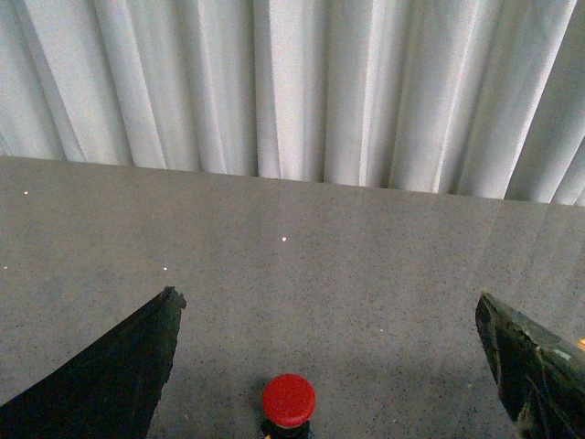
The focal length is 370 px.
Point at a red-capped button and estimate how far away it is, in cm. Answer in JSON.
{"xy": [290, 401], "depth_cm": 25.1}
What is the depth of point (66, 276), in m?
0.47
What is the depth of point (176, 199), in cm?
65.8
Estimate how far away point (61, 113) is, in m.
0.69
